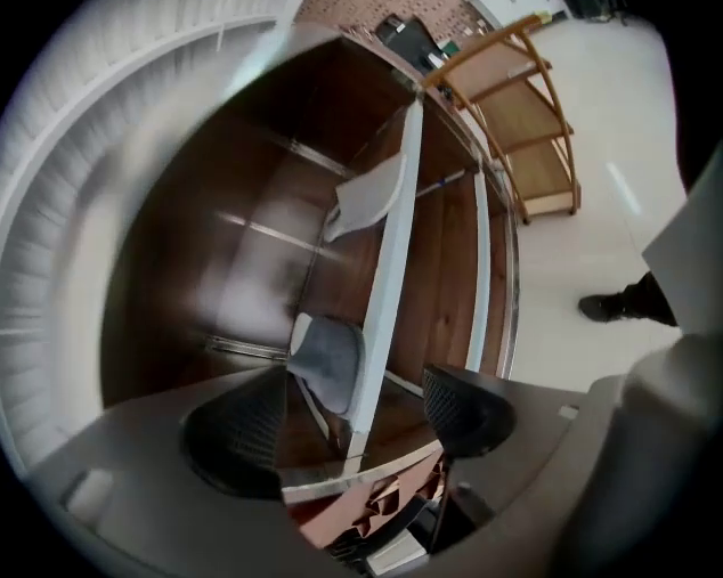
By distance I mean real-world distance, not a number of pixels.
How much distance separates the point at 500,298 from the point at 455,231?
0.31m

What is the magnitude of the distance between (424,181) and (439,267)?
35.5 centimetres

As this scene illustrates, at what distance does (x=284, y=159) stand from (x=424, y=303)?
663 millimetres

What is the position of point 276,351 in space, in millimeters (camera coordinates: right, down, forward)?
(-253, 188, 467)

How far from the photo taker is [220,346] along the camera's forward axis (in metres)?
0.38

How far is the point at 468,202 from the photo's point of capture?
0.39 metres

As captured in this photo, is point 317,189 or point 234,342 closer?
point 234,342

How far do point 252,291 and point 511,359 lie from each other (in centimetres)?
81.8

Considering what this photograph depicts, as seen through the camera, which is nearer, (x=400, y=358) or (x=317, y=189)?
(x=400, y=358)

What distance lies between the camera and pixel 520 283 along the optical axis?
1.522 feet

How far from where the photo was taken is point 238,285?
0.42m

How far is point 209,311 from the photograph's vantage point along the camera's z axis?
1.217 feet

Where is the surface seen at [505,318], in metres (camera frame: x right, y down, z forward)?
(0.484, 0.101, 0.475)

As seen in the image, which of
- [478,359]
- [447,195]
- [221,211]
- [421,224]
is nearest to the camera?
[478,359]

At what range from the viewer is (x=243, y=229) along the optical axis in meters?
0.42

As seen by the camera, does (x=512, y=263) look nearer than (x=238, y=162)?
No

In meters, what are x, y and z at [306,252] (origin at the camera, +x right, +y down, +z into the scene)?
(-0.175, -0.116, 0.524)

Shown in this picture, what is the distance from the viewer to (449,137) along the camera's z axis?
0.36m

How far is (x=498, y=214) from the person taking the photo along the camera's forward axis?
0.55 metres

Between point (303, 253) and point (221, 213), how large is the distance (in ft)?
0.91

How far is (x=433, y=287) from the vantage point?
1.418 feet

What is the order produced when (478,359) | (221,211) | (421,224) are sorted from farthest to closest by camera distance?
(421,224) > (221,211) > (478,359)

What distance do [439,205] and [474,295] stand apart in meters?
0.31
